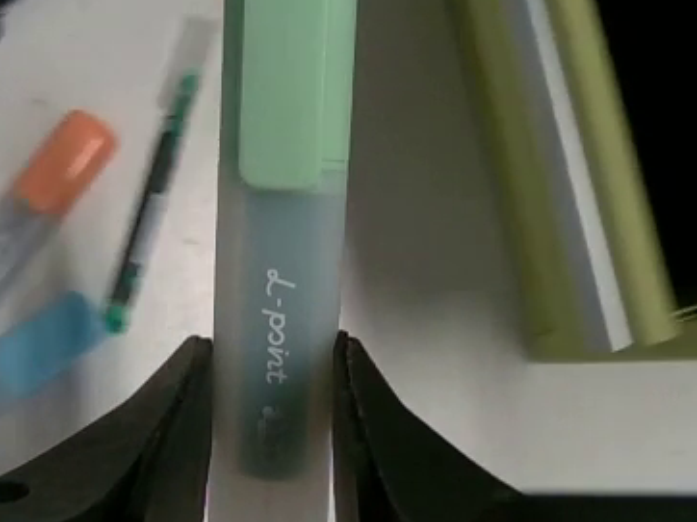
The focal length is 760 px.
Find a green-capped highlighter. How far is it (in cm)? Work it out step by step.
Pixel: (278, 262)
Endpoints: (217, 247), (342, 251)
Size in pixels = √((342 - 217)² + (251 - 247)²) = 125 px
Real size ≈ 2.2 cm
Depth = focal length × real size / size in pixels = 760 × 2.2 / 125 = 13.4 cm
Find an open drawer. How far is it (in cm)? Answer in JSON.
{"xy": [634, 51], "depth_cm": 26.3}
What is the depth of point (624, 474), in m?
0.37
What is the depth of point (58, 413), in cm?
29.5
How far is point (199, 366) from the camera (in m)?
0.13
